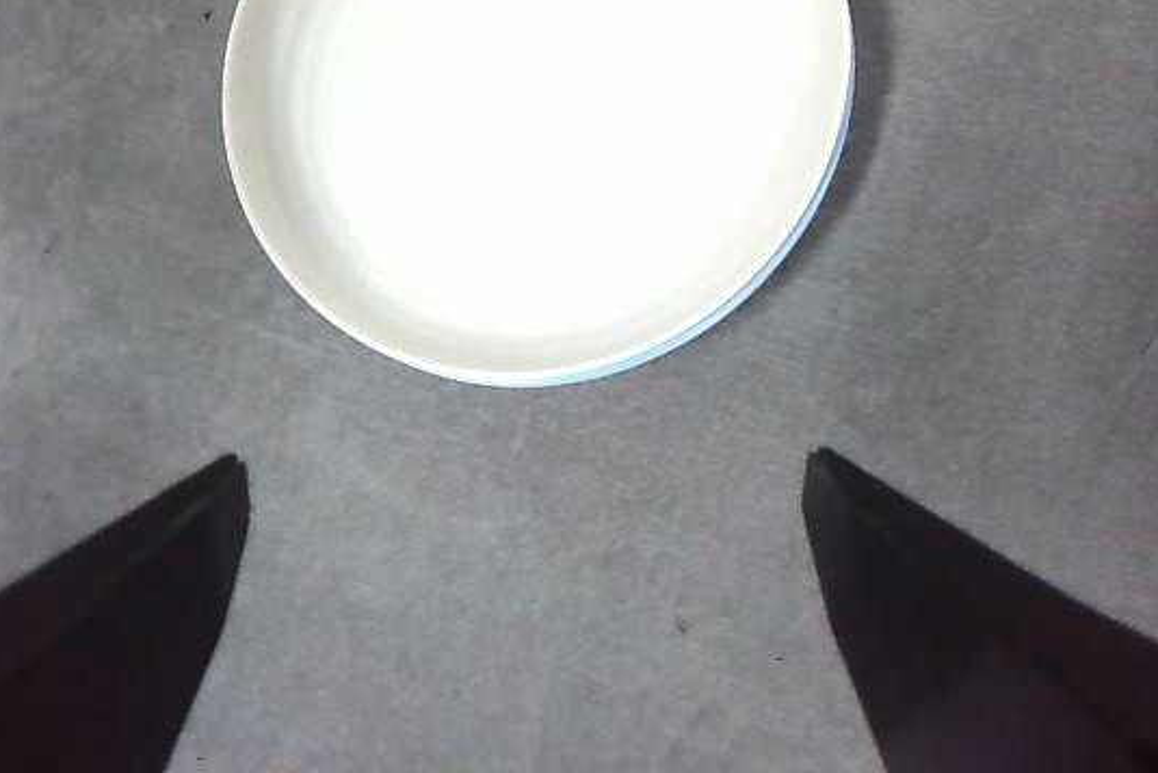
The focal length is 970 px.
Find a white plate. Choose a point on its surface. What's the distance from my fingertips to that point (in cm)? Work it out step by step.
Where the fingertips would meet: at (533, 484), depth ≈ 12.3 cm
White plate: at (540, 81), depth ≈ 33.9 cm
Forward = object depth - fingertip depth = 33.9 - 12.3 = 21.6 cm
Right of the fingertips ≈ 0.4 cm
Down from the fingertips ≈ -8.9 cm
Straight-line distance = √(forward² + right² + down²) = √(21.6² + 0.4² + (-8.9)²) = 23.4 cm
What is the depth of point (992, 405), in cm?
28.4
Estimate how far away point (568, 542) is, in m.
0.305
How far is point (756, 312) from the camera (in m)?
0.308
